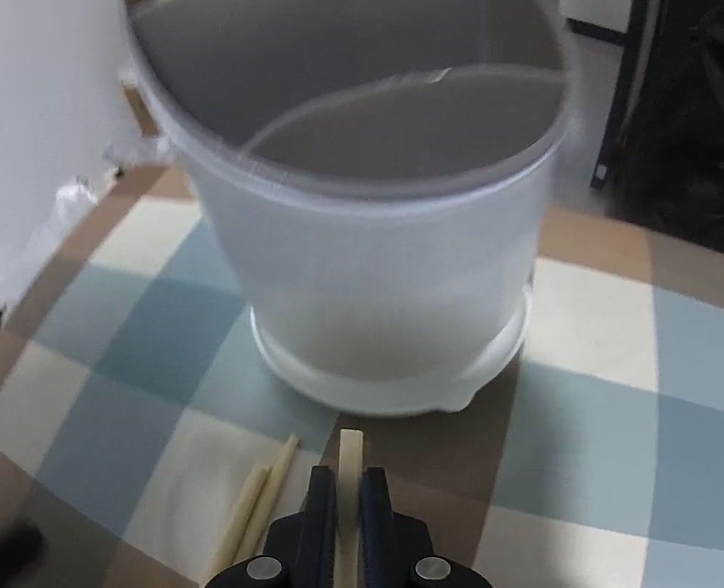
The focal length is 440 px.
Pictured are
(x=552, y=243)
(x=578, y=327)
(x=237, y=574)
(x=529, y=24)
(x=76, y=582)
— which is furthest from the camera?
(x=552, y=243)

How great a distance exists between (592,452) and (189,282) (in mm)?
205

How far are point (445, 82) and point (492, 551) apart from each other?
0.469 feet

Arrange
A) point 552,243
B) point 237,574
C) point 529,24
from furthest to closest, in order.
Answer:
point 552,243, point 529,24, point 237,574

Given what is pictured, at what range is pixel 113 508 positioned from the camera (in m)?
0.14

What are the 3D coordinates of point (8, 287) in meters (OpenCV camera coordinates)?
(-0.696, -0.046, 0.672)

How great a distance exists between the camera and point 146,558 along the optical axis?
0.13m

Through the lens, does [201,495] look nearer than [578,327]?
Yes

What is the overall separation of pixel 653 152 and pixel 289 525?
0.36m

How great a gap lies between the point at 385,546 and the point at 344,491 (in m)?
0.04

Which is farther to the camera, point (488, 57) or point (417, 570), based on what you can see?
point (488, 57)

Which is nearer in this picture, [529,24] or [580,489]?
[529,24]

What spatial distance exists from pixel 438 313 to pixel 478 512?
7.2 centimetres

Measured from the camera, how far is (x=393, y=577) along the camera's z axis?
0.07 m

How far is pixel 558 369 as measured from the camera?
168mm

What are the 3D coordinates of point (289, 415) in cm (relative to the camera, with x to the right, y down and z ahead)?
(-2.9, 4.7, 16.7)

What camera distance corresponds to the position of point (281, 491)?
147mm

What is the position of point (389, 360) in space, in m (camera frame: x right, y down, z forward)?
(0.009, 0.022, 0.142)

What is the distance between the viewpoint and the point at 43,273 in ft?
0.80

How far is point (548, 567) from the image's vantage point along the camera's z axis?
118 mm

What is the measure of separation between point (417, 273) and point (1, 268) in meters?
1.05

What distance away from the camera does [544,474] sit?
140mm

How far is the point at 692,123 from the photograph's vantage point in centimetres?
23.1
